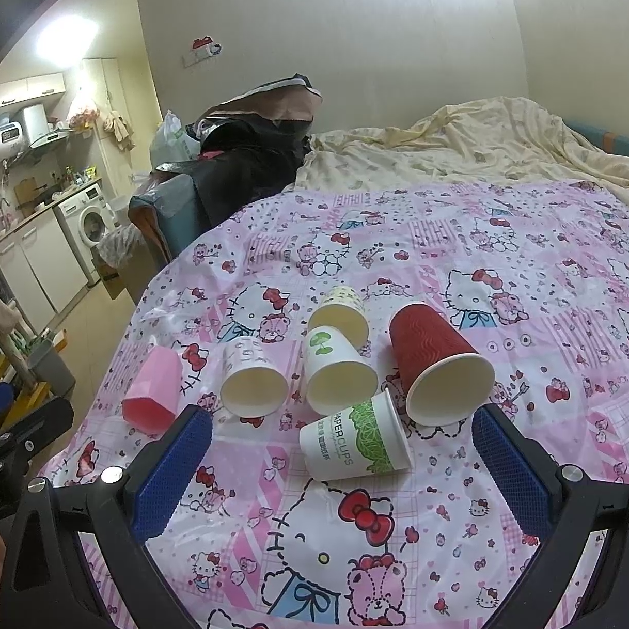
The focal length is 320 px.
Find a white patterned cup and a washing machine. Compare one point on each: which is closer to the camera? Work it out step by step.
White patterned cup: pixel (252, 391), depth ≈ 30.7 cm
Washing machine: pixel (85, 216), depth ≈ 201.5 cm
Depths: 30.7 < 201.5
Closer to the camera: white patterned cup
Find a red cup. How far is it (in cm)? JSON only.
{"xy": [447, 379], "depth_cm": 26.0}
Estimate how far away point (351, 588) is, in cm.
17.0
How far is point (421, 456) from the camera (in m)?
0.265
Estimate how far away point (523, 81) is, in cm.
119.5
